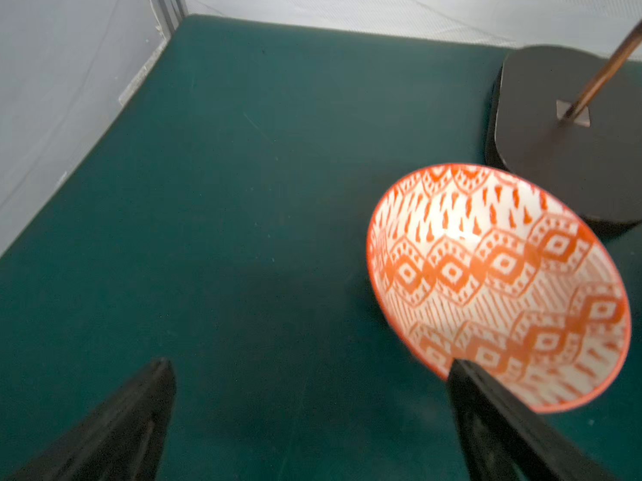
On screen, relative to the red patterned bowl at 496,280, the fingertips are lower.
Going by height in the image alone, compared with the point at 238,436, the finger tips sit higher.
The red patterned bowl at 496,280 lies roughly 13cm from the fingertips.
